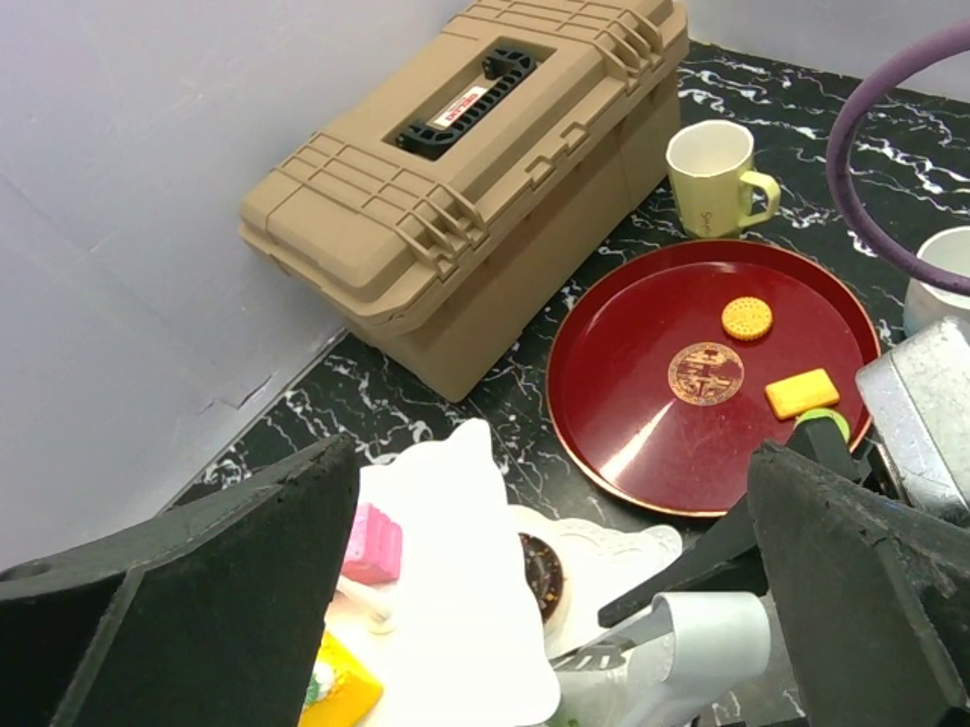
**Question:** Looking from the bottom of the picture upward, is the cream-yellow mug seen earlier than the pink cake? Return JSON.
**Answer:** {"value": "no"}

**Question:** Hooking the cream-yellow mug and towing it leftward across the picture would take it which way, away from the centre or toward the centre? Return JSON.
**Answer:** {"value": "toward the centre"}

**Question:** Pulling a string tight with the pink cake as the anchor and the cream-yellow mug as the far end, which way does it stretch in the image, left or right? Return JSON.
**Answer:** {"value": "right"}

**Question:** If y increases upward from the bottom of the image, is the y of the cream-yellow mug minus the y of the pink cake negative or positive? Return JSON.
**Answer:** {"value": "positive"}

